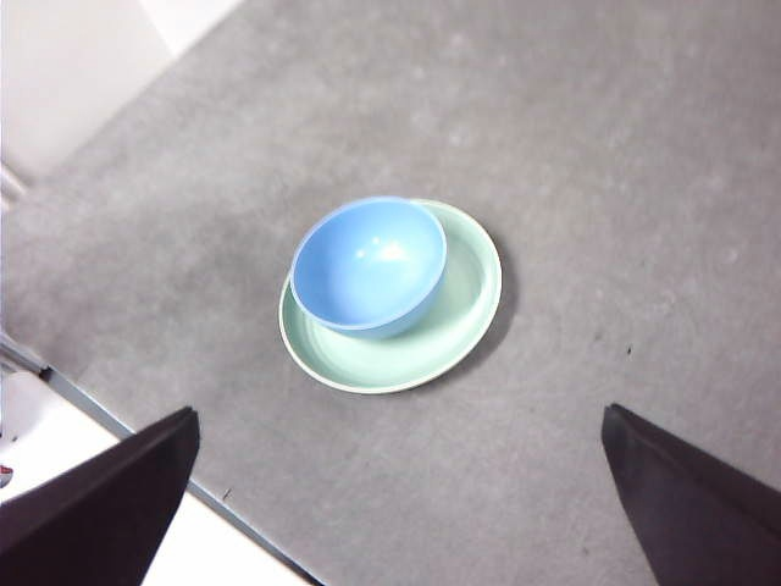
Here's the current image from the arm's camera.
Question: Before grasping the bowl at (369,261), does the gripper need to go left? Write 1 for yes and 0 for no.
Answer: 1

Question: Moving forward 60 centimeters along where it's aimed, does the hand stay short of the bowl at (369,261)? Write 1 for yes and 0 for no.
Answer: 0

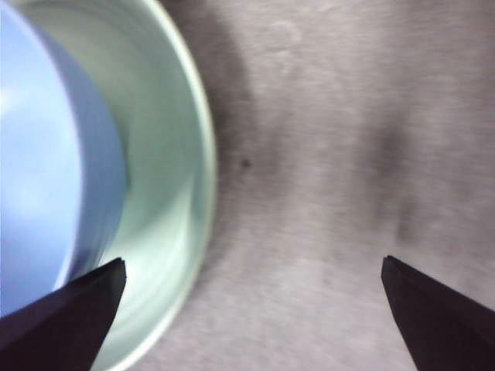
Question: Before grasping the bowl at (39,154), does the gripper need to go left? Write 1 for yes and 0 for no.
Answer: 1

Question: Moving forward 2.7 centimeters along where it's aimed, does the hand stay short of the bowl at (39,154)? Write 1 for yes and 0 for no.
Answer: 1

